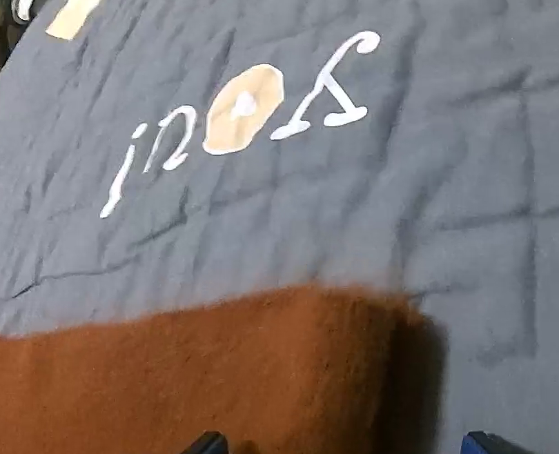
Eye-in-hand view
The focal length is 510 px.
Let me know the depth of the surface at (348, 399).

about 14.6 cm

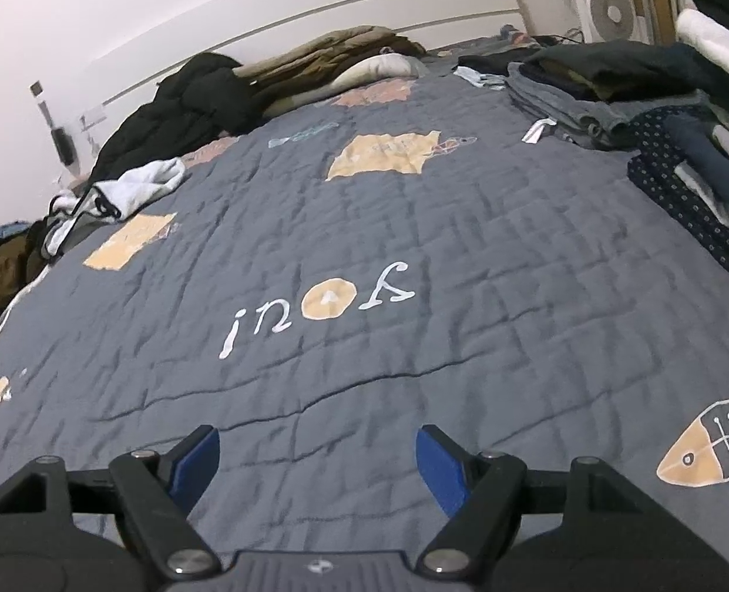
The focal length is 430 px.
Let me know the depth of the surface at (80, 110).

about 151.3 cm

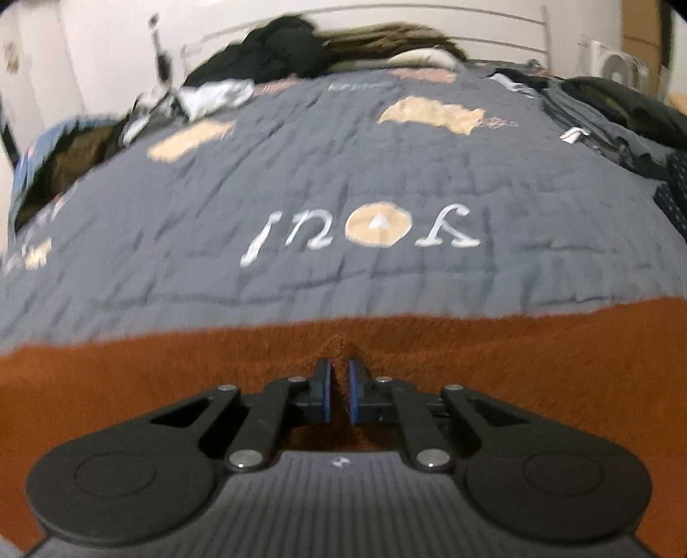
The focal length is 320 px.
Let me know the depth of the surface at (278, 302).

about 21.9 cm

